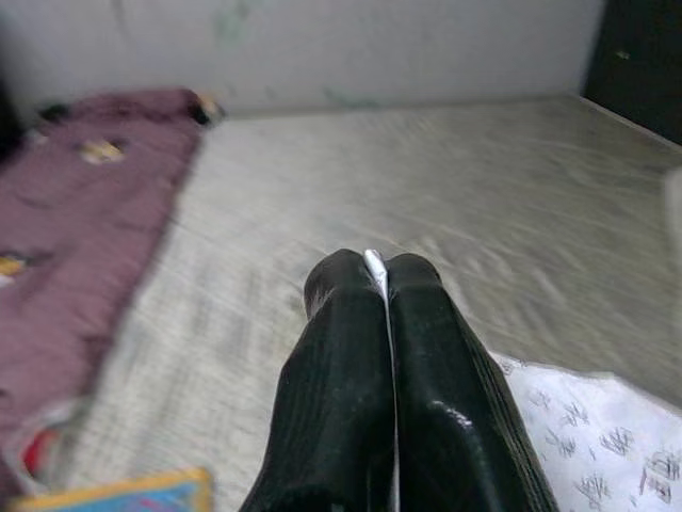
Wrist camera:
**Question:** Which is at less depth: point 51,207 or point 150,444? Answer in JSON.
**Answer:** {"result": "point 150,444"}

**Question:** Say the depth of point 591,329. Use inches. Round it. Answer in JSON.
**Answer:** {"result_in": 23}

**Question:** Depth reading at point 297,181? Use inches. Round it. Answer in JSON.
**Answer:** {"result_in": 38}

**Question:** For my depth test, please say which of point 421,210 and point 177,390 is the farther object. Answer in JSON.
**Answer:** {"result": "point 421,210"}

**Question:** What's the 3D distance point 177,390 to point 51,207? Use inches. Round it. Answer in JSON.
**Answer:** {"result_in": 23}

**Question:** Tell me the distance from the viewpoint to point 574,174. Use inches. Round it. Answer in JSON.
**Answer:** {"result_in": 38}

